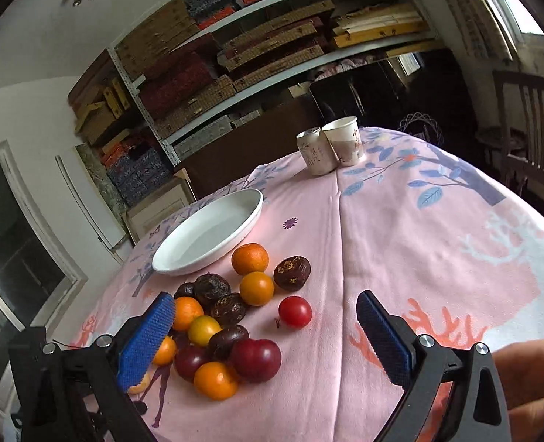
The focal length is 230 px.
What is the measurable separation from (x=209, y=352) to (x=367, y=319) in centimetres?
14.6

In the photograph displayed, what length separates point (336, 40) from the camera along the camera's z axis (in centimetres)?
87.2

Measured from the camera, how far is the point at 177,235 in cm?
50.2

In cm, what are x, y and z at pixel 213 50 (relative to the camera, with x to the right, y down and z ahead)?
(-33.9, -101.6, 104.0)

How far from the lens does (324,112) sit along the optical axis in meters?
1.033

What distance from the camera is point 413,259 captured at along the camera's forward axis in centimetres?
18.1

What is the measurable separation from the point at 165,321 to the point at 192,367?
4.57 inches

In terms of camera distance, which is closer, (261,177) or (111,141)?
(261,177)

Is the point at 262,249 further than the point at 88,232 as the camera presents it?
No

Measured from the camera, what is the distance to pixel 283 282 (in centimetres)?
23.0

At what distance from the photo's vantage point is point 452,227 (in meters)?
0.176

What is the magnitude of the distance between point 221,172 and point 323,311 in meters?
1.215

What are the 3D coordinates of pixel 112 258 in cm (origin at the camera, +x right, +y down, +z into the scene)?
(-112.5, 25.6, 130.4)

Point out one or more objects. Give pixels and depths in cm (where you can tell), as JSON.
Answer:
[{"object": "small red tomato", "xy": [295, 311], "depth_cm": 18.2}, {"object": "paper cup", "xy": [345, 140], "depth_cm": 38.8}, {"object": "wooden chair", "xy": [530, 125]}, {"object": "can", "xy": [315, 155], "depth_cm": 43.0}]

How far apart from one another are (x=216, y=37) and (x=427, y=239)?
1457 mm

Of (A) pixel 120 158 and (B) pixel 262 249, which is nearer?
(B) pixel 262 249

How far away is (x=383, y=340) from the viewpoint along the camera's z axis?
0.076m

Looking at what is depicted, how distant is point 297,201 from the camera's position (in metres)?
0.405
